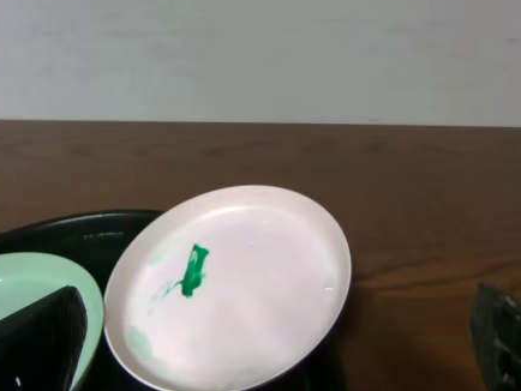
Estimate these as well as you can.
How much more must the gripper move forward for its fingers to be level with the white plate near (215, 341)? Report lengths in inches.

4.6 in forward.

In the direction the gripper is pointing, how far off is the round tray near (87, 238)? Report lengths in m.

About 0.234 m along the axis.

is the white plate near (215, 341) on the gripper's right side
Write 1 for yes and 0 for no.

0

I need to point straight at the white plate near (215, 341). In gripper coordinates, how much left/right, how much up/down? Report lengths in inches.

Move 1.4 in left and 5.4 in down.

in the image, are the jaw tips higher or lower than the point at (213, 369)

The jaw tips are higher in the image.

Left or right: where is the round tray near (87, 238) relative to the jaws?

Left, as far as I can tell.

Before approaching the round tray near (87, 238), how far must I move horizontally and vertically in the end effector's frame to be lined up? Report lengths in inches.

Go 6.8 in left and 5.2 in down.

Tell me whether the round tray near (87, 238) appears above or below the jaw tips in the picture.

In the picture, the round tray near (87, 238) is above the jaw tips.

